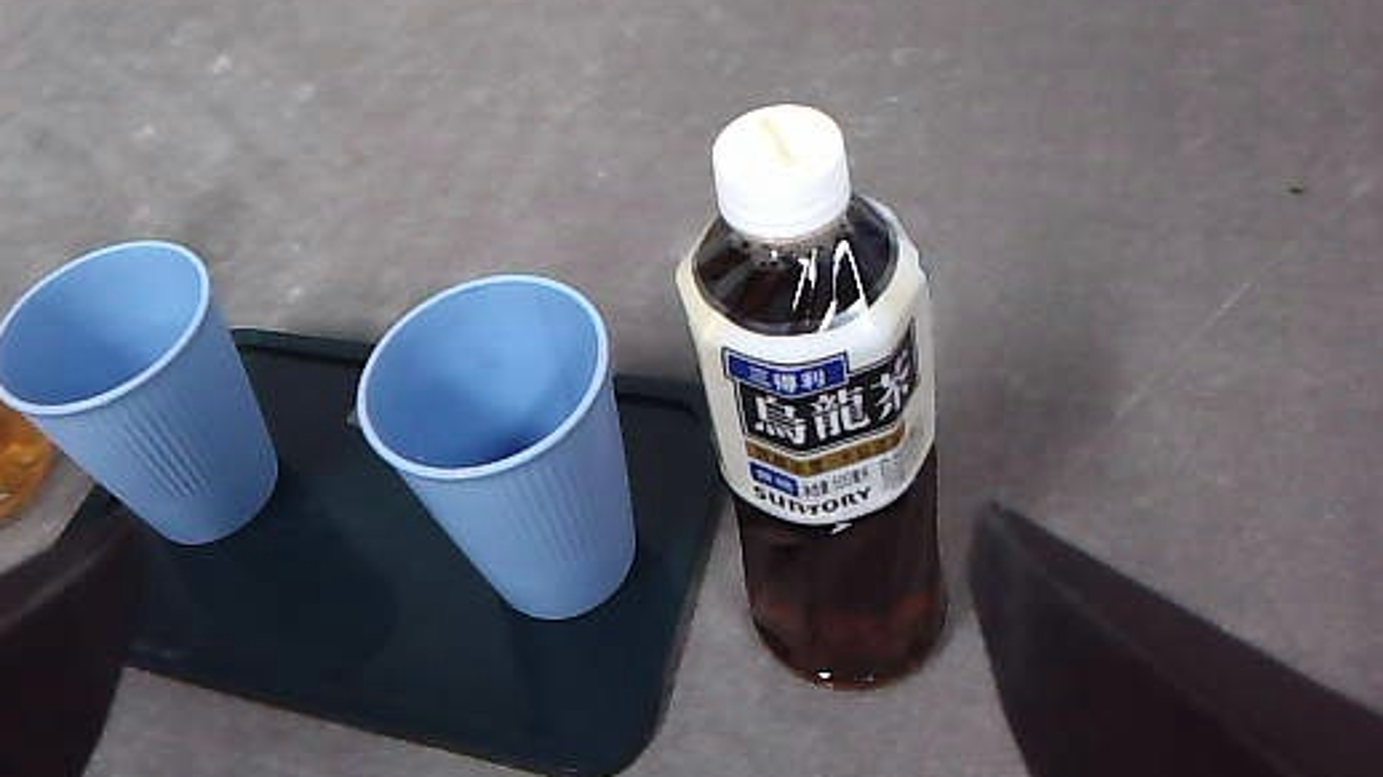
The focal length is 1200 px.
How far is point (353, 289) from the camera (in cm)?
58.2
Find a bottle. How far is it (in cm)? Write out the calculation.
Pixel: (804, 281)
Endpoints: (713, 420), (929, 372)
Size in the image = sqrt((929 - 713)^2 + (420 - 372)^2) = 221 px
Real size ≈ 5.6 cm
Depth = focal length * real size / size in the image = 1200 * 5.6 / 221 = 30.4 cm
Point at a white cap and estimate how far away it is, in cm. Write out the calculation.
Pixel: (780, 161)
Endpoints: (770, 106), (791, 238)
Size in the image = sqrt((791 - 770)^2 + (238 - 106)^2) = 134 px
Real size ≈ 3.3 cm
Depth = focal length * real size / size in the image = 1200 * 3.3 / 134 = 29.6 cm
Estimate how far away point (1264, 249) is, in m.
0.480
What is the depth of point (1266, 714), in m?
0.081
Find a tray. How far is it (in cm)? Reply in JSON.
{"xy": [340, 610], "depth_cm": 45.3}
